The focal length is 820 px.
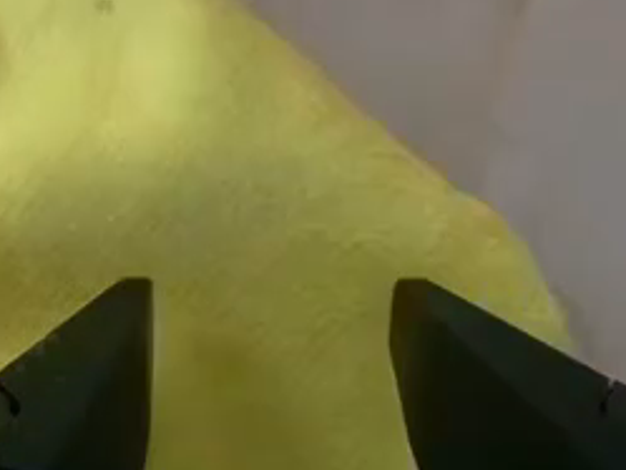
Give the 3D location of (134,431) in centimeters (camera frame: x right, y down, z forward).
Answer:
(-2.0, 2.1, 8.9)

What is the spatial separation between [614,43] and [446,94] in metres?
0.033

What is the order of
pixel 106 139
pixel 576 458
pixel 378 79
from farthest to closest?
pixel 378 79
pixel 106 139
pixel 576 458

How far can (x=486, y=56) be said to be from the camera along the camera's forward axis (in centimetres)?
13.7

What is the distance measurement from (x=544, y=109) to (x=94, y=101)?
0.074m

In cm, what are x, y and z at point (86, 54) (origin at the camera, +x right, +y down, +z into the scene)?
(-3.2, -2.6, 11.1)

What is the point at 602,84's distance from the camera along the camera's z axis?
14.2 centimetres

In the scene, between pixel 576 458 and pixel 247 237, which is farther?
pixel 247 237

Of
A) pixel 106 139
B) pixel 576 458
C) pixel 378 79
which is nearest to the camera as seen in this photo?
pixel 576 458

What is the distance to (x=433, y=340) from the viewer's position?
94 millimetres

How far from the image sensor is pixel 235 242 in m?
0.111

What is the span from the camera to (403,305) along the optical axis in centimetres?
10.4

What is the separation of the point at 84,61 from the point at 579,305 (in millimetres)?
85

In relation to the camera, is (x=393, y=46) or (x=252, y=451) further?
(x=393, y=46)

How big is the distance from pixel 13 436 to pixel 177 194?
51 mm

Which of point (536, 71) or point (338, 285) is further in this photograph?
point (536, 71)

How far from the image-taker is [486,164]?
135mm

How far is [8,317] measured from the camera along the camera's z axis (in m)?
0.106

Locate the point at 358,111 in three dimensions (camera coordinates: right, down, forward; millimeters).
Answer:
(6, -18, 118)

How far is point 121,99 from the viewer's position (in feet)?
0.360

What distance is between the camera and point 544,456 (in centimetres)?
7.3
